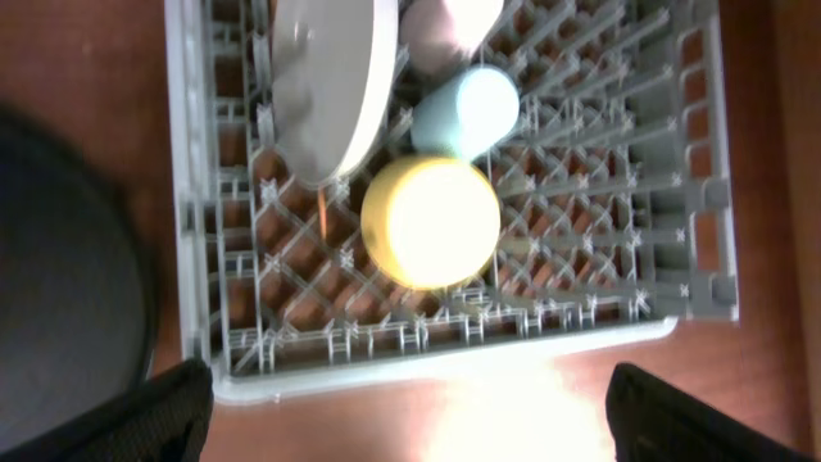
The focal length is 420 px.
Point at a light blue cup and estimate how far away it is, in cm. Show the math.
Position in the image: (465, 112)
Edge pixels: (442, 84), (488, 149)
Size in pixels = √((488 - 442)² + (149 - 84)²) = 80 px
Physical size ≈ 6.7 cm
Depth = focal length × physical size / size in pixels = 420 × 6.7 / 80 = 35.2 cm
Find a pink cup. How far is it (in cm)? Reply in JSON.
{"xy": [441, 26], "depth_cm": 34.5}
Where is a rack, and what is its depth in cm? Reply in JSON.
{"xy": [642, 257], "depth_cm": 47.6}
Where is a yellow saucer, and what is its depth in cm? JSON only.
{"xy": [430, 221], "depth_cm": 33.1}
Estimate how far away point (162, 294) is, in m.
0.360
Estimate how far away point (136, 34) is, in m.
0.374
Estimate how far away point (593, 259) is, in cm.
46.0
